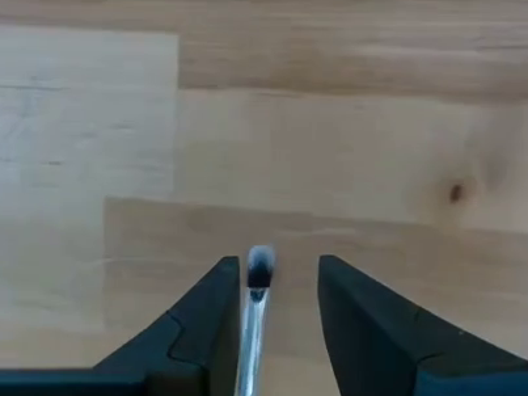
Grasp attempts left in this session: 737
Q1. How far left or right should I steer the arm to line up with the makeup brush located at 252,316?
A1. It's 9 mm left.

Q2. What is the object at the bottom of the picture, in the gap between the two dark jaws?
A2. A thin silvery stick with a dark tip

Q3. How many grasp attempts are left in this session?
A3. There are 737 grasp attempts left in this session.

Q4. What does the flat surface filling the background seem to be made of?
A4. Light brown wood

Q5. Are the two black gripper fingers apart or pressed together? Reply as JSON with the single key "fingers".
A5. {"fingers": "apart"}

